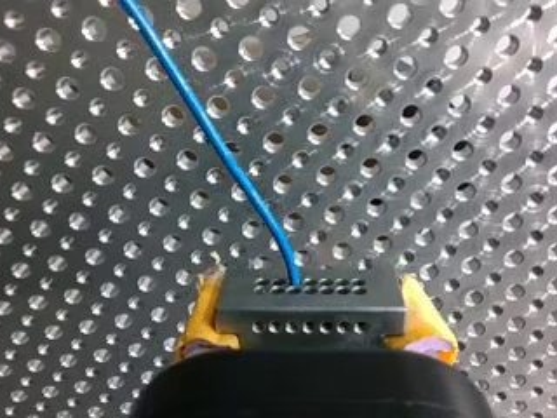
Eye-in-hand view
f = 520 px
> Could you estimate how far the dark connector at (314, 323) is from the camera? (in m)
0.113 m.
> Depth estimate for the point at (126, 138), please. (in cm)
23.6 cm.
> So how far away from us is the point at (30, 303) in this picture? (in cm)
28.0 cm.
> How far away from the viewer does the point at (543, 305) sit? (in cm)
26.0 cm.
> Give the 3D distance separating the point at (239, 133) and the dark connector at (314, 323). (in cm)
13.4 cm.
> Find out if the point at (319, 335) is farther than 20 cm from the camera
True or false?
False.
